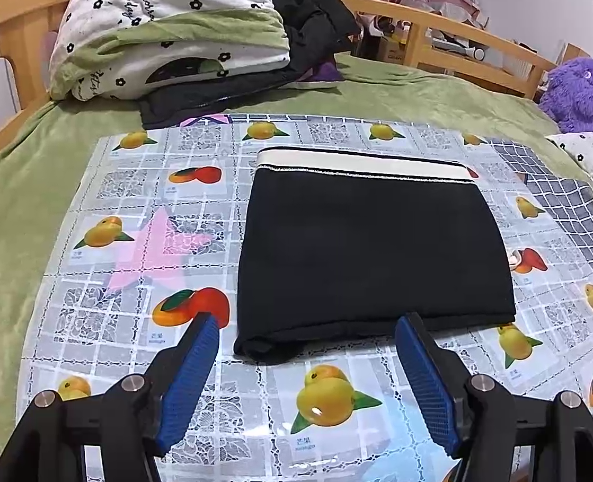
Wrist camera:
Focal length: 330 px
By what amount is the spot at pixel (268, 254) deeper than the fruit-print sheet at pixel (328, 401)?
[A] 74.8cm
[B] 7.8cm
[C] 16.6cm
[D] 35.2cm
[B]

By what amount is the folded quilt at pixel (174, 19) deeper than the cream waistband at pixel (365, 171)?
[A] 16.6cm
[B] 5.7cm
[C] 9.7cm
[C]

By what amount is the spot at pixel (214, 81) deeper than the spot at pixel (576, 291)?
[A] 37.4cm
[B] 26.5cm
[B]

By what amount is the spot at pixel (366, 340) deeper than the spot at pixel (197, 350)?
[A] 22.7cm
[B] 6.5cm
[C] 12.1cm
[A]

